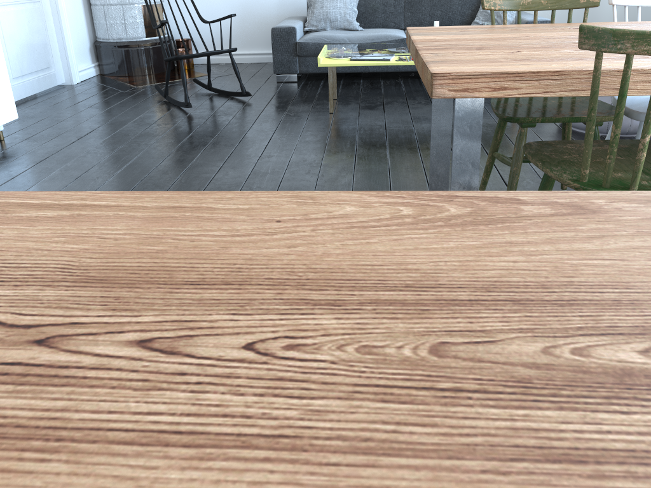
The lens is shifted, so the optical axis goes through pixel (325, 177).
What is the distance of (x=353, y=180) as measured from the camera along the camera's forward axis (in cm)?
269

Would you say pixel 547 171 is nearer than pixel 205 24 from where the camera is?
Yes

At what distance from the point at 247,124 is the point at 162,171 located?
0.93 m

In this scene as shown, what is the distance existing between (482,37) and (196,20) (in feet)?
15.3

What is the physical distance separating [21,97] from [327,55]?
19.6ft

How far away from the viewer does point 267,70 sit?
562 cm

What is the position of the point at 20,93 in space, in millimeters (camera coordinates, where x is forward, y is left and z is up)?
(4552, 2478, 680)

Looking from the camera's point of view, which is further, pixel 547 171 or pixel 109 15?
pixel 109 15

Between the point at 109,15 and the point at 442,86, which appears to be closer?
the point at 442,86

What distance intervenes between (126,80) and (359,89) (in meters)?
2.31

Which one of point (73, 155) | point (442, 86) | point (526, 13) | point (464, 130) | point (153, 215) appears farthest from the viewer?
point (526, 13)

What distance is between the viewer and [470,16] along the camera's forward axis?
210 inches

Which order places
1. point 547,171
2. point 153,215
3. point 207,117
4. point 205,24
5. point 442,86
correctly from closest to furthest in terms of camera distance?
point 153,215 < point 442,86 < point 547,171 < point 207,117 < point 205,24

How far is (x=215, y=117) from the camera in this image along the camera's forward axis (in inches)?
153

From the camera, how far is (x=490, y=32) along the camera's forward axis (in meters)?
2.02

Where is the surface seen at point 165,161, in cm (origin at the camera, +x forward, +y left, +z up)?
(301, 86, 8)

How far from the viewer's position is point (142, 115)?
400cm

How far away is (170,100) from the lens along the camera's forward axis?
4357 mm

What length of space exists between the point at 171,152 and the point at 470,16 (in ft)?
11.2

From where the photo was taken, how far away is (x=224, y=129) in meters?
3.59

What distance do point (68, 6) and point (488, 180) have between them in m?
4.42

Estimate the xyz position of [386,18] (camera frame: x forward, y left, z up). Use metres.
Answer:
(5.40, -0.59, 1.54)

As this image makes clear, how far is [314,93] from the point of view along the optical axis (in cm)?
453
